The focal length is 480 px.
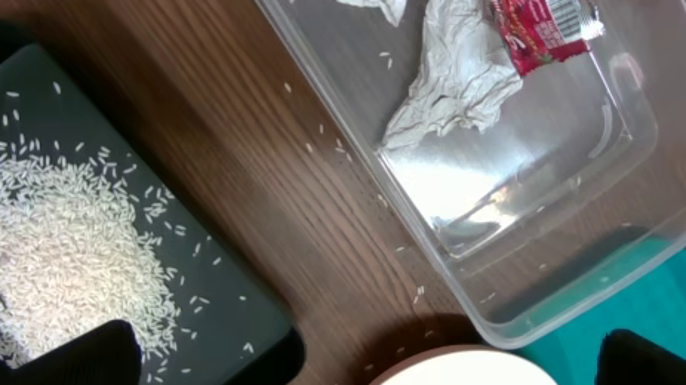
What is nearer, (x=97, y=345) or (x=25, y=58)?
(x=97, y=345)

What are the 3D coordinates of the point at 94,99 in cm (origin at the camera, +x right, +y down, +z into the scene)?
(-15.4, -5.8, 30.4)

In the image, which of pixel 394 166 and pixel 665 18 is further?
pixel 394 166

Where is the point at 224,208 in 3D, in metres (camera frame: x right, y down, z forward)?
(-0.078, 0.010, 0.325)

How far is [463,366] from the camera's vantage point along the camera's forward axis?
0.35 meters

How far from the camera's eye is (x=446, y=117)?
0.31 metres

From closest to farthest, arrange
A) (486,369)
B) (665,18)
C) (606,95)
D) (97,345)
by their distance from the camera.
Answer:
(97,345) < (665,18) < (606,95) < (486,369)

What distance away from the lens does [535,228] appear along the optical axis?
34.5cm

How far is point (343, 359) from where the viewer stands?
0.36 metres

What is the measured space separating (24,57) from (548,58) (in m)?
0.31

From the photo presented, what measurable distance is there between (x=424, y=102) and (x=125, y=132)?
19.0cm

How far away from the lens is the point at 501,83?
30.6 centimetres

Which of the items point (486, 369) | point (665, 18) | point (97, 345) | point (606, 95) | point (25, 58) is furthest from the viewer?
point (486, 369)

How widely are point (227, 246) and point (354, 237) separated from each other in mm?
86

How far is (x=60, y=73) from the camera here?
29.5 cm

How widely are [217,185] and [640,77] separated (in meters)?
0.29

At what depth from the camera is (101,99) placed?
304mm

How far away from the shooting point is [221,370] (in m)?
0.35

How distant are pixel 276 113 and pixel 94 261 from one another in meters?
0.15

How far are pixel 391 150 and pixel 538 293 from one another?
6.26 inches

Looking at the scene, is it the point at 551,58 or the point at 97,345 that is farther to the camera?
the point at 551,58

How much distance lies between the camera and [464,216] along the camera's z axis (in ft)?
1.11

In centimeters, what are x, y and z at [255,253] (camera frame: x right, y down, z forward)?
(-5.9, 4.2, 33.4)
